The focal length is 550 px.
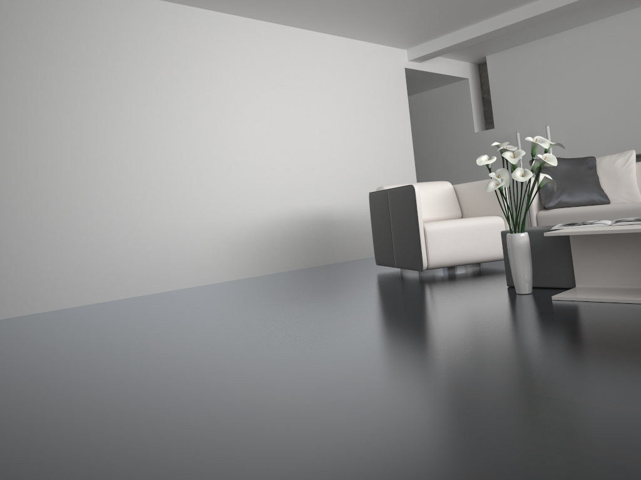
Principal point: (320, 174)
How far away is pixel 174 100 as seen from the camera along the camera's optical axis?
4.77m

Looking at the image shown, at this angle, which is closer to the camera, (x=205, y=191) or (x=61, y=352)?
(x=61, y=352)

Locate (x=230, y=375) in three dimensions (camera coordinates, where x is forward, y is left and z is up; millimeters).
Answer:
(1790, 294, -657)

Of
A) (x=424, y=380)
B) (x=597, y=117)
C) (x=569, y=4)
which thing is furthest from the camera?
(x=597, y=117)

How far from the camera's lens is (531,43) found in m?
7.13

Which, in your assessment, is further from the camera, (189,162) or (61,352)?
(189,162)

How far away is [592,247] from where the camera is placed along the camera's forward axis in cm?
272

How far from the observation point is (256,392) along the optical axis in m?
1.58

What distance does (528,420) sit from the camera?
120 centimetres

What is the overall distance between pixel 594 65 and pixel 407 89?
254 cm

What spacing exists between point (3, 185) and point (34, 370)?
2159mm

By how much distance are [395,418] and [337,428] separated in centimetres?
14

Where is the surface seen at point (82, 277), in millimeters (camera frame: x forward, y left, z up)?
(4106, 1774, -770)

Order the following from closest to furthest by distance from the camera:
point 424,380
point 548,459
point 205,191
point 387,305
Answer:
point 548,459 < point 424,380 < point 387,305 < point 205,191

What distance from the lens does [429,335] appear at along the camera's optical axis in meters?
2.10

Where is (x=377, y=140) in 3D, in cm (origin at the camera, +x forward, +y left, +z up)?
(642, -67, 39)

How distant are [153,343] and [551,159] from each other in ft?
6.61

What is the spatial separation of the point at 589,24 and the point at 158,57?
501 centimetres

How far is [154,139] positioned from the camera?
4.61 metres

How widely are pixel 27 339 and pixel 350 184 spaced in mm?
3777

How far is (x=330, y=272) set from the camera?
487cm

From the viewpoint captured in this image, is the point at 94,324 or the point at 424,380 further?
the point at 94,324

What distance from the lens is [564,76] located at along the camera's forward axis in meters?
6.81
